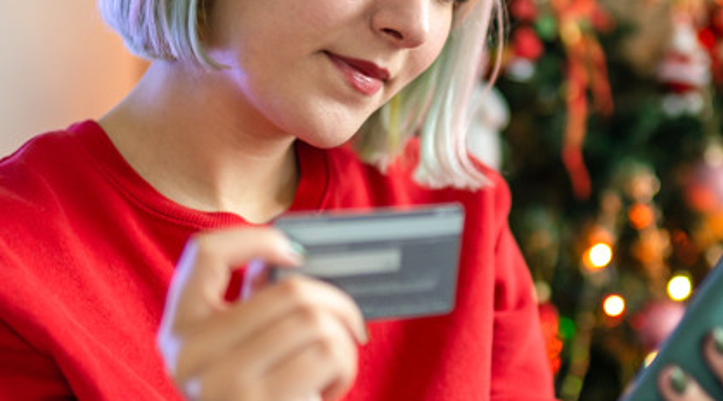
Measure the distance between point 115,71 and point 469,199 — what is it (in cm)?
69

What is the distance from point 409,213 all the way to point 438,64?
485mm

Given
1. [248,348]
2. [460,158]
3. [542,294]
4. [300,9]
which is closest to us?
[248,348]

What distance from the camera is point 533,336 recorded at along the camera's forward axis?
1.07m

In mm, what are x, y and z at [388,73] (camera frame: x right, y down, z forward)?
(20, -92, 902)

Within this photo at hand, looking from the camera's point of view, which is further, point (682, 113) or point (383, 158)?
point (682, 113)

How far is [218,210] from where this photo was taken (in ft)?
3.20

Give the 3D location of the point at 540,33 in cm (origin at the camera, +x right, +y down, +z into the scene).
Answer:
(27, -26, 190)

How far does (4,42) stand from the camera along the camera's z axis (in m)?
1.48

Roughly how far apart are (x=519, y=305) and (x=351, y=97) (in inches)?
11.3

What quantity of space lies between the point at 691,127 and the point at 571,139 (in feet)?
0.85

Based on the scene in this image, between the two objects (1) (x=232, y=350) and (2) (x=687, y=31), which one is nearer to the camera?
(1) (x=232, y=350)

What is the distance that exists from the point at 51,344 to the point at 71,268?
0.26ft

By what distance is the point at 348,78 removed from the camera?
888 mm

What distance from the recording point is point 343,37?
2.86 ft

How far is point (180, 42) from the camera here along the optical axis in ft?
3.05

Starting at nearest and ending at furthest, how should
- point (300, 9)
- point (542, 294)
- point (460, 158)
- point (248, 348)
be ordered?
point (248, 348), point (300, 9), point (460, 158), point (542, 294)

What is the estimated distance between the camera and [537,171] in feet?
6.59

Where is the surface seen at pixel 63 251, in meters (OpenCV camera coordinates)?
(-0.20, 0.03, 0.87)

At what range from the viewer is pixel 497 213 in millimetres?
1067

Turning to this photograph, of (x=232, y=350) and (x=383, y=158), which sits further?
(x=383, y=158)

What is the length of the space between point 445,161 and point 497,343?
0.53ft

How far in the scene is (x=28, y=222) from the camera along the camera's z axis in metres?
0.87
